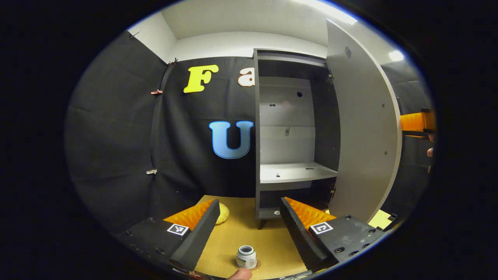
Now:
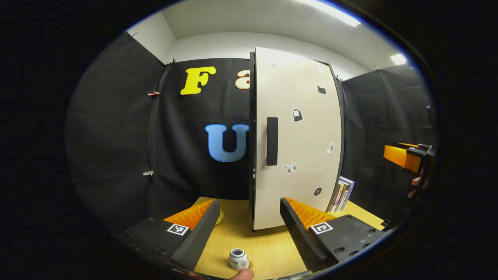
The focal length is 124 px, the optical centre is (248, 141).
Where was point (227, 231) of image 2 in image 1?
[234, 228]
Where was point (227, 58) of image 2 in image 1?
[228, 57]
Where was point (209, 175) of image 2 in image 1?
[214, 173]
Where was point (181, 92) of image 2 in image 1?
[184, 90]
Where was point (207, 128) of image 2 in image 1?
[211, 125]
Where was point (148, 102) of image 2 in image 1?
[151, 100]
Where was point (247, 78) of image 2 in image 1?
[250, 76]
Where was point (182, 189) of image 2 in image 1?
[186, 188]
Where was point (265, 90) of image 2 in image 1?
moved
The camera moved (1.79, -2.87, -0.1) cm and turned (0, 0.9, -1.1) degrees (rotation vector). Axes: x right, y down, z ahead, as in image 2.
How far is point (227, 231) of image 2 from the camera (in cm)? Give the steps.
Match in image 1: (234, 228)
Lens distortion: too large to triangulate
Estimated depth ≈ 45.9 cm
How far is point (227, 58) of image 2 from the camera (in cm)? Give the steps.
Match in image 1: (228, 57)
Lens distortion: too large to triangulate
Estimated depth ≈ 88.7 cm
